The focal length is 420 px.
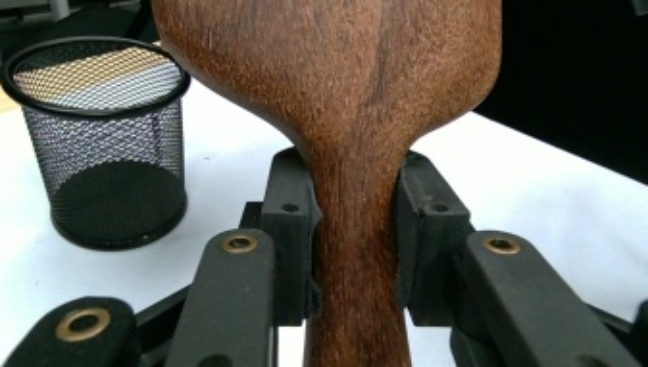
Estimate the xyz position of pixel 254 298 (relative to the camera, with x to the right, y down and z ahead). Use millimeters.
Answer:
(-10, 17, 60)

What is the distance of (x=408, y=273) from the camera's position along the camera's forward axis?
3.11 inches

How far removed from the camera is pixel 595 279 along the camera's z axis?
31.3 cm

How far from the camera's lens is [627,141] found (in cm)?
60.4

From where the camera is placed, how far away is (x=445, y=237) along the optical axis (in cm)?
7.4

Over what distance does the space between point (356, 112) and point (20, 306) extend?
222mm

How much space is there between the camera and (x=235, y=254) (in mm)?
69

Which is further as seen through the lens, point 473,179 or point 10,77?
point 473,179

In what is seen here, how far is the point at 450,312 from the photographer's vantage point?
0.078 m

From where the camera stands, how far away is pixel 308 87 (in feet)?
0.278

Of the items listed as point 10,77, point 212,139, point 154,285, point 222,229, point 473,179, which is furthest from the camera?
point 473,179

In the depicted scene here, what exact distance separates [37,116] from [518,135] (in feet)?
1.490

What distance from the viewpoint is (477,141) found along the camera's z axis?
1.461ft

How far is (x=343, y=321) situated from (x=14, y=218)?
26.2 cm

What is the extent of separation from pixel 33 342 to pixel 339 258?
2.02 inches

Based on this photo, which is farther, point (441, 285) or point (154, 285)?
point (154, 285)

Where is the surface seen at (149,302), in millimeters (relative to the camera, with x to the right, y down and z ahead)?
(-97, 66, 229)
